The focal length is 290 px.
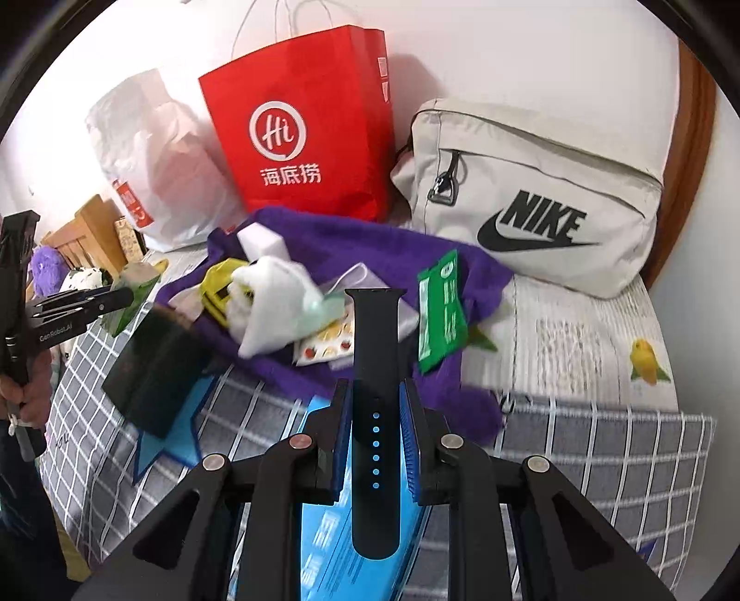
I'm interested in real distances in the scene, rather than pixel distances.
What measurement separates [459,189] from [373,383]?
0.24 meters

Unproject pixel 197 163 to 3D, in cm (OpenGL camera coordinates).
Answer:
(-28.0, 23.6, -33.6)

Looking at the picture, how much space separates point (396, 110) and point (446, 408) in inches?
15.69

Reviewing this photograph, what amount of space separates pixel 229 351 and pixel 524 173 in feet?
1.11

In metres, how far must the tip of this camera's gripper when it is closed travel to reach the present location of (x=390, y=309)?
0.04

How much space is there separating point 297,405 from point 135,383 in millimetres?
161

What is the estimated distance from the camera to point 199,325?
0.25 m

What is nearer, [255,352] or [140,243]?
[255,352]

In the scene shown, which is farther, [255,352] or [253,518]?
[255,352]

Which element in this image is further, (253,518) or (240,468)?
(240,468)

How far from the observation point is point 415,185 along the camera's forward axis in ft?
1.05

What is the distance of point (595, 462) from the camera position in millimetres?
158

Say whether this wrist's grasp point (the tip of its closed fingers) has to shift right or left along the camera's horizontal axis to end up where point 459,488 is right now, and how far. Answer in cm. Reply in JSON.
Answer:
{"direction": "right", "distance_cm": 2.0}

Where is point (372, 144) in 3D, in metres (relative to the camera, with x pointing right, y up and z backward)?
(-0.005, 0.198, -0.291)

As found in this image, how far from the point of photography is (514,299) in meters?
0.28

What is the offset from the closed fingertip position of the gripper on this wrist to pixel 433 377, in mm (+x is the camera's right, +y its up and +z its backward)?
(44, -13, -90)

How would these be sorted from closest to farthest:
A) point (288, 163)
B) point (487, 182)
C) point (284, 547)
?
point (284, 547)
point (487, 182)
point (288, 163)

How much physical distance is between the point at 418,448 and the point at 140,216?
511 millimetres

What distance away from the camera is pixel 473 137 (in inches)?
9.69

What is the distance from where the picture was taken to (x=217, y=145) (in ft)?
1.31

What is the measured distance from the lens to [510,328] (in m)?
0.26

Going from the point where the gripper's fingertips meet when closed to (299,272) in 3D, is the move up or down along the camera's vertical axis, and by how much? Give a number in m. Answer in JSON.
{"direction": "up", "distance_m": 0.074}

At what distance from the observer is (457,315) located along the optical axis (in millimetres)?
228

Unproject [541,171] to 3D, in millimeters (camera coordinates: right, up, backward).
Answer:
(171, 147, -231)

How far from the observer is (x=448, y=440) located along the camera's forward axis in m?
0.08

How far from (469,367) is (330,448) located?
19.2cm

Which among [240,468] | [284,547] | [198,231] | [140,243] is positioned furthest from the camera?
[140,243]
